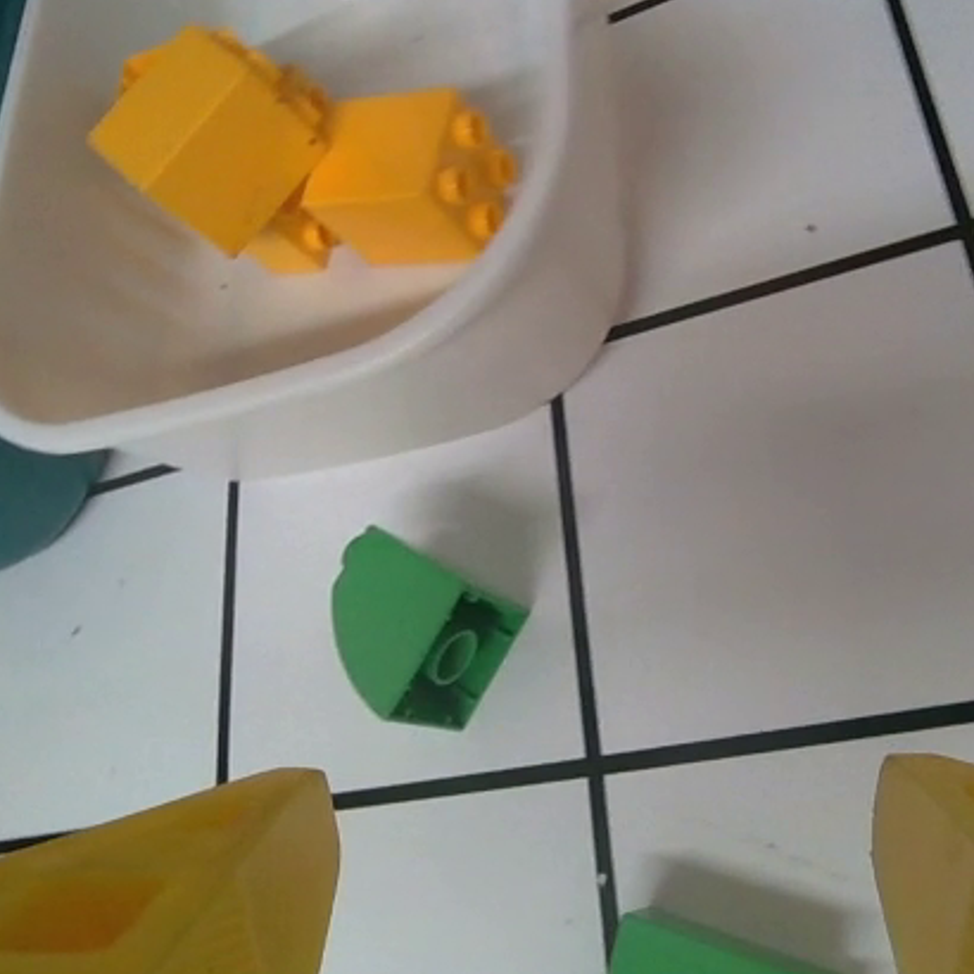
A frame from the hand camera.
[request] Give your best guess for how wide the curved green lego @ (x=424, y=637) is. (in inches) Format: JSON
[reply] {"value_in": 1.6}
[request] What distance is there between the white tub @ (x=108, y=333) and the curved green lego @ (x=424, y=637) in inches? Format: JSON
[reply] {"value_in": 5.6}
[request] When you look at this photo, can you tell me which of the two, the white tub @ (x=108, y=333) or the curved green lego @ (x=424, y=637), is positioned farther away from the camera that took it? Format: JSON
[reply] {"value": "white tub"}
